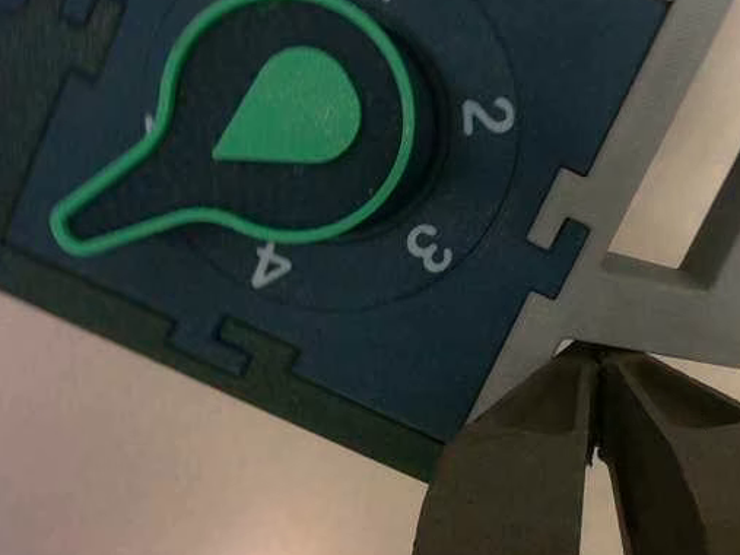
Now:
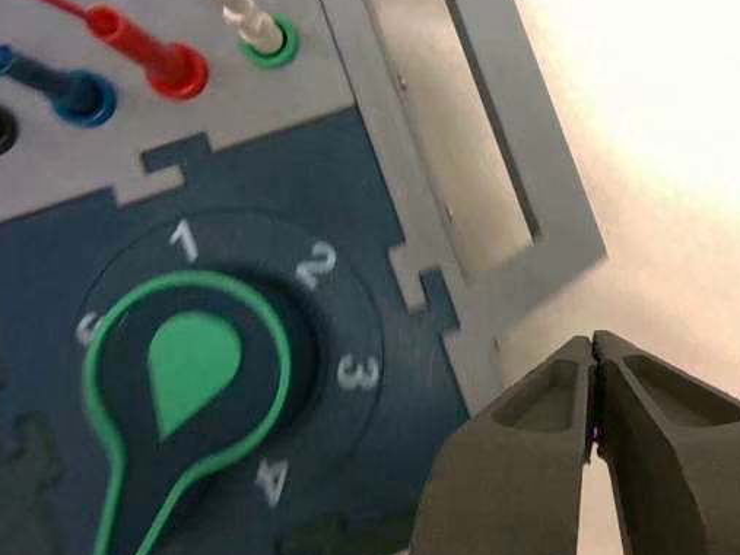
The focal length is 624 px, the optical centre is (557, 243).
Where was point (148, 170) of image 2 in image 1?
out of view
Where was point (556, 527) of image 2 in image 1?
on the gripper
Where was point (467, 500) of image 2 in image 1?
on the gripper
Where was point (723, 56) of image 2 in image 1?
out of view
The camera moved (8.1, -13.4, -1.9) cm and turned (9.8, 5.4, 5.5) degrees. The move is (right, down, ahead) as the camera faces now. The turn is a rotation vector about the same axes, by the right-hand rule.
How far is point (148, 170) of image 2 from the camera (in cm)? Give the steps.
Match in image 1: out of view, so can't triangulate
Depth by eye ~ 15.7 cm
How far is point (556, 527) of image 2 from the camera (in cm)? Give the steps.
Match in image 1: it moves with the camera, so can't triangulate
Depth by eye ~ 7.0 cm
